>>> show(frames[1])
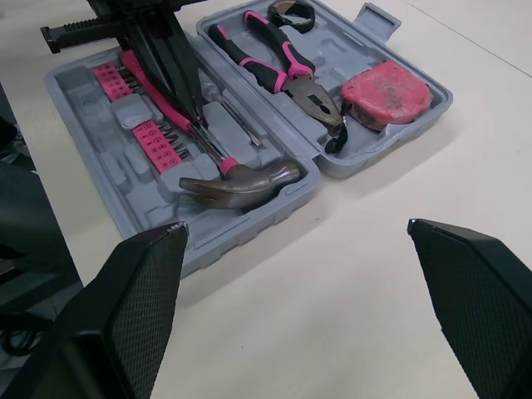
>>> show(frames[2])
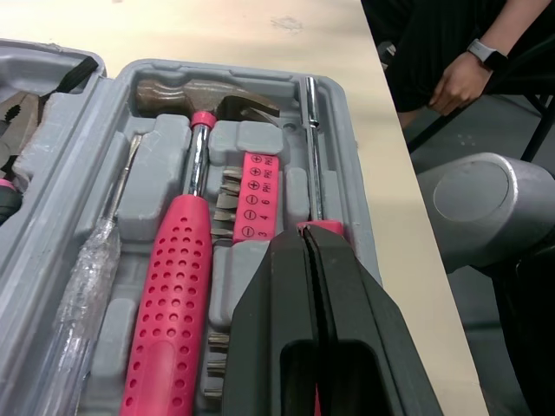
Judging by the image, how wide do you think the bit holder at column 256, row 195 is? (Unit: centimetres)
1.5 cm
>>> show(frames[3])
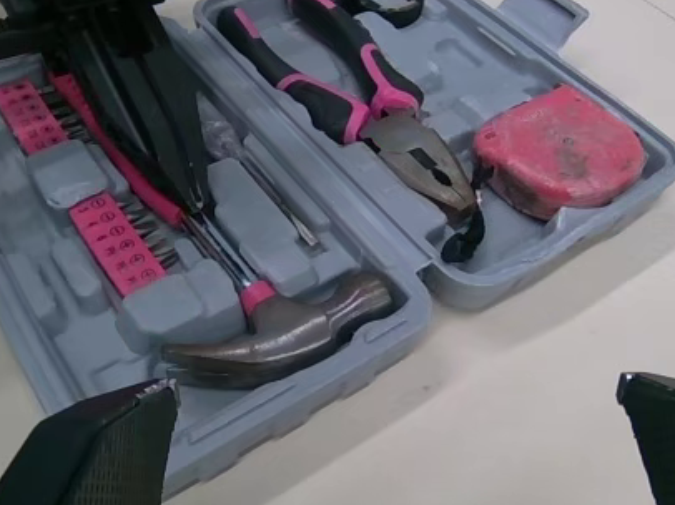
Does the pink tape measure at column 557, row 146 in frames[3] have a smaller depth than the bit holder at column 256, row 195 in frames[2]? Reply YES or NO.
NO
